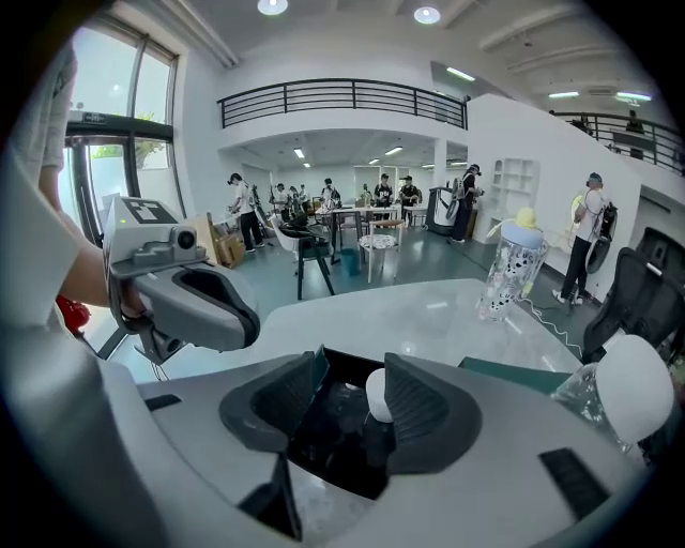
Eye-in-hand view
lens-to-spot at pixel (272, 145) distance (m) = 2.97
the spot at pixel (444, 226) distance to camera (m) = 3.08
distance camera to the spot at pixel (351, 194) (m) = 4.52
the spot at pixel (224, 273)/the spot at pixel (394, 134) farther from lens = spot at pixel (394, 134)
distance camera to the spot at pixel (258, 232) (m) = 2.94
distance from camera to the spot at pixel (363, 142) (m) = 3.36
